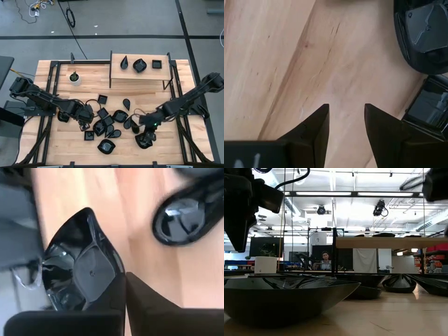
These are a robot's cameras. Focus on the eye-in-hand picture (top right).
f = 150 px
**Question:** Looking at this photo, what's the depth of the square dish @ [438, 110], in cm? Just the number.
**Answer:** 17.0

**Question:** What's the camera depth reading for the point at [294, 19], in cm? Just the number.
**Answer:** 15.3

**Question:** Say the depth of the point at [315, 27]. (in cm) Just the number.
**Answer:** 15.5

**Question:** Find the distance between the point at [224, 28] and the square dish @ [438, 110]. (in cm) Just the number.
**Answer:** 24.6

**Question:** Give the 3D distance separating the point at [434, 23] and the point at [425, 14]. (in cm) Just the number.
**Answer:** 1.2

**Question:** Depth of the point at [224, 28] from the viewer, in cm? Just the number.
**Answer:** 15.2

**Question:** What's the range from the camera to the point at [434, 23], in cm? Just the number.
**Answer:** 13.9

**Question:** If I drew a straight line from the point at [282, 107] to the point at [249, 87], how long would it be, in cm? Just the number.
**Answer:** 4.2

